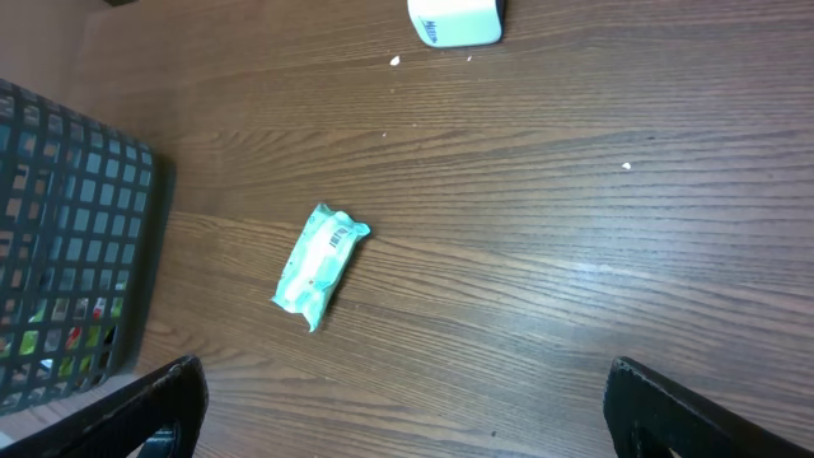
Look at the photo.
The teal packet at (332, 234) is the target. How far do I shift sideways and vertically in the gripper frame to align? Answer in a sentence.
The gripper should go 7.8 cm to the left and 12.0 cm down.
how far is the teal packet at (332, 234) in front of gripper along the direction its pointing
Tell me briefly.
Roughly 32.6 cm.
